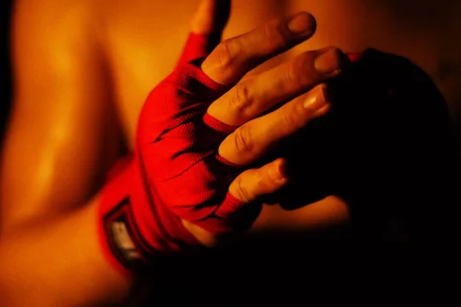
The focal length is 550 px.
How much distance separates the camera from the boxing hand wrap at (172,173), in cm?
32.0 centimetres

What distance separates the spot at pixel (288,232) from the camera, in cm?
39.3 centimetres

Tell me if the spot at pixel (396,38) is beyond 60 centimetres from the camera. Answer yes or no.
No

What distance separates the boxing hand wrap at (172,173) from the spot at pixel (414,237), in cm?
21.0 centimetres

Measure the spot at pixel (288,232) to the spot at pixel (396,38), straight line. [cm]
15.5 centimetres

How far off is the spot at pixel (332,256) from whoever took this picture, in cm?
40.9 centimetres

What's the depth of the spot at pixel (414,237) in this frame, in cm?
42.1 centimetres

